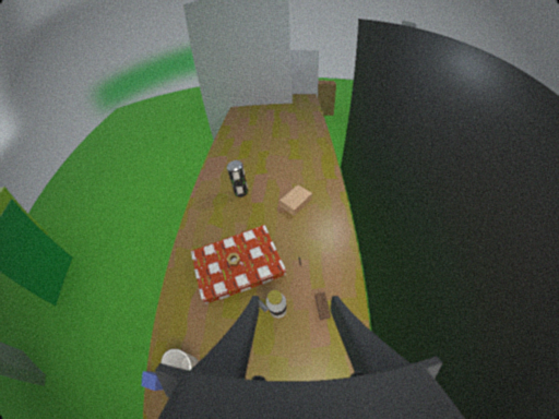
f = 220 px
### Say whether the can at <237, 178> sits closer to the lens than the book at <241, 276> does.
No

### Identify the one closer to the camera: the box at <296, 200> or the bottle at <276, 303>. Tell me briefly.
The bottle, it seems.

### From this vantage point, how far off is the nut at <233, 256> in inches? No need to be exact. Answer in a sentence.
That's 23 inches.

### If I'm looking through this camera, how far away is the point at <228, 98> in inches? No need to be exact. Answer in a sentence.
I'd estimate 50 inches.

### If I'm looking through this camera, how far away is the cup at <179, 359> in inches? No need to be exact. Tell me briefly.
16 inches, roughly.

